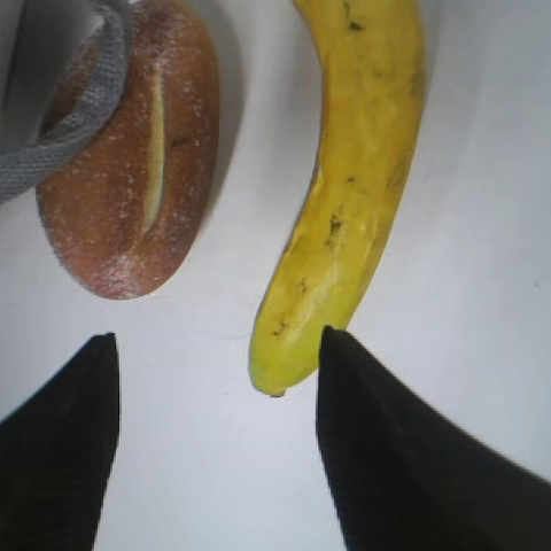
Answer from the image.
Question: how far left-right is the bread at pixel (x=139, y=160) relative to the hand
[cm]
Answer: left by 2.7 centimetres

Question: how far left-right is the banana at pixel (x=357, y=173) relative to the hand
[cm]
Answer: right by 5.6 centimetres

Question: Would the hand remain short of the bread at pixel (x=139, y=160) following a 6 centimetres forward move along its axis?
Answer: yes

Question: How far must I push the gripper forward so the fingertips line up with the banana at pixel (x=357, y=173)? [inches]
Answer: 4.3 inches

